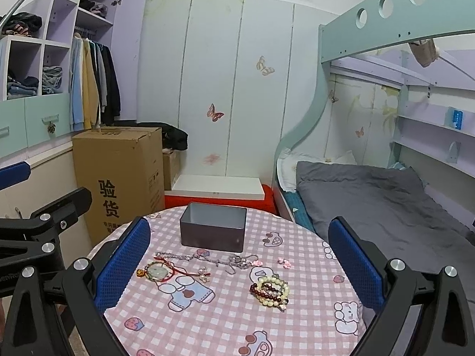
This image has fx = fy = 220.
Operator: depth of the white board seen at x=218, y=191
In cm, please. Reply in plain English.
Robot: Along the camera's viewing axis, the white board seen at x=218, y=191 is 148.2 cm out.
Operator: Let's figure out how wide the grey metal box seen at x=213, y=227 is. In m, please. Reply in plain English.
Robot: The grey metal box seen at x=213, y=227 has a width of 0.141 m.
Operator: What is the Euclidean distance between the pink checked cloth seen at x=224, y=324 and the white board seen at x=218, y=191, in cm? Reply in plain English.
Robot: The distance from the pink checked cloth seen at x=224, y=324 to the white board seen at x=218, y=191 is 121.2 cm.
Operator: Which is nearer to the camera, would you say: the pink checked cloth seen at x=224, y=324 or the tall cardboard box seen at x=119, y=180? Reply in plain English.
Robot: Between the tall cardboard box seen at x=119, y=180 and the pink checked cloth seen at x=224, y=324, the nearer to the camera turns out to be the pink checked cloth.
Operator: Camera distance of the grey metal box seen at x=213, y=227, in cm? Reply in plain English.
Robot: The grey metal box seen at x=213, y=227 lies at roughly 44.7 cm from the camera.
